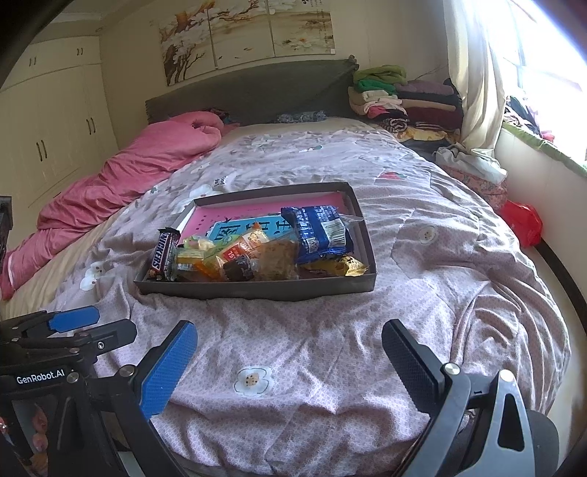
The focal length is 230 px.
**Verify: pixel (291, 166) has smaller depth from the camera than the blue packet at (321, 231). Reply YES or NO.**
NO

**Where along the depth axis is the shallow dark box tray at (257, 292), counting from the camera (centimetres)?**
22.9

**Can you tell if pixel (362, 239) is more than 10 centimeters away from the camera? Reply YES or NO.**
YES

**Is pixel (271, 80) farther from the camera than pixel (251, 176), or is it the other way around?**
pixel (271, 80)

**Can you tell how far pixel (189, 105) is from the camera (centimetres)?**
170.0

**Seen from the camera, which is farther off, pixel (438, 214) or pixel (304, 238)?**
pixel (438, 214)

